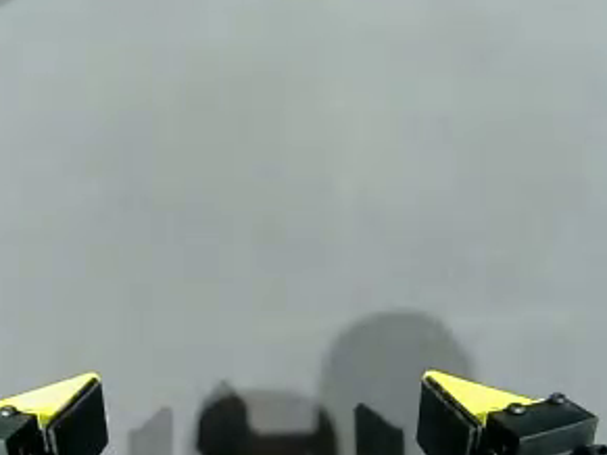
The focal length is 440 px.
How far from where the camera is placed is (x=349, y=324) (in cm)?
20.8

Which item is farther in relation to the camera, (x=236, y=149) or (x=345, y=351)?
(x=236, y=149)

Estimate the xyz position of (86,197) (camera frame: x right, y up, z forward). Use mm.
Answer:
(-128, 18, 239)

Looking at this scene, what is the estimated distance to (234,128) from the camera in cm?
25.5

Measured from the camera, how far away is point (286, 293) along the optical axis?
0.215m

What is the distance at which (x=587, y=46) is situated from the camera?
283mm

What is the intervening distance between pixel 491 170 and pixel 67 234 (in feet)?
0.814

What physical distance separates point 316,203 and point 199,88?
11.1cm

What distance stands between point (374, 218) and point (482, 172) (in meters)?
0.072

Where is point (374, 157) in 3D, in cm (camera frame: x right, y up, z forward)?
(4.0, 3.9, 24.4)

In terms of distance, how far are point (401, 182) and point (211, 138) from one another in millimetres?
112

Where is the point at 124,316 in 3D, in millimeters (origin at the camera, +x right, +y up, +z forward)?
(-91, -46, 211)

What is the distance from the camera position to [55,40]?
0.300m

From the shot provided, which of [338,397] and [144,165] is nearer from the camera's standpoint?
[338,397]

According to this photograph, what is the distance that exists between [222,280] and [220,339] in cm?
3.0

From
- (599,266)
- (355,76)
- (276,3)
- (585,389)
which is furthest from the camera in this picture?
(276,3)

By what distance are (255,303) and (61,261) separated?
11.5 centimetres

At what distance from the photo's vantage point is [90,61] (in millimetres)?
286

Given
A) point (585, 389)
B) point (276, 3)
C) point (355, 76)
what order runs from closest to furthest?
1. point (585, 389)
2. point (355, 76)
3. point (276, 3)

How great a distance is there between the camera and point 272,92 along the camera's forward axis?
0.870ft

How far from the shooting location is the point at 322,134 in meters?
0.251

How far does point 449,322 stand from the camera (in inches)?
8.12

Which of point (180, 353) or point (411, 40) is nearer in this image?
point (180, 353)
